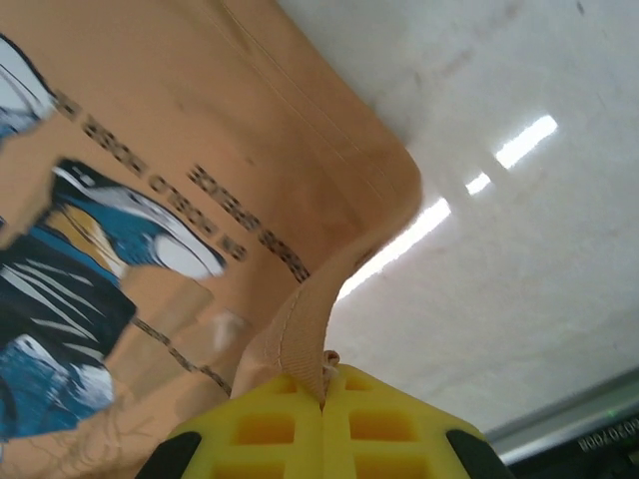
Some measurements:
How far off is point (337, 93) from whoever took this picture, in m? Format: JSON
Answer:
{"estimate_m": 0.139}
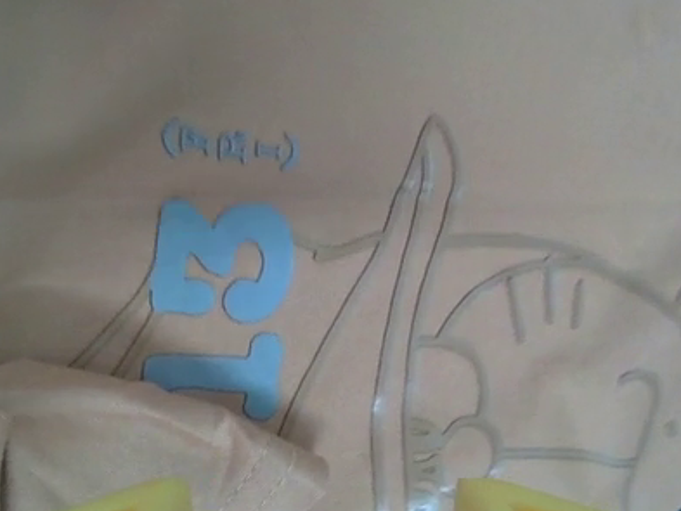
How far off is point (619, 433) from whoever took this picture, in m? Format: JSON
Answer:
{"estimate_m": 0.162}
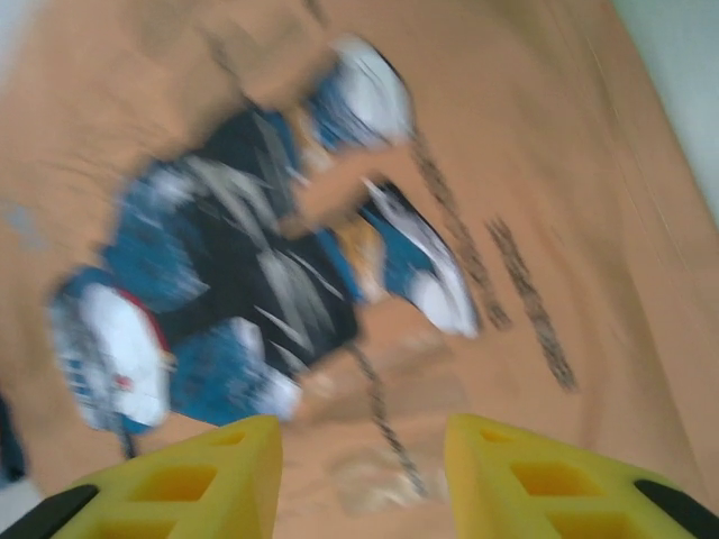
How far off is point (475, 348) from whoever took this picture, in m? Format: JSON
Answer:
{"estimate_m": 0.202}
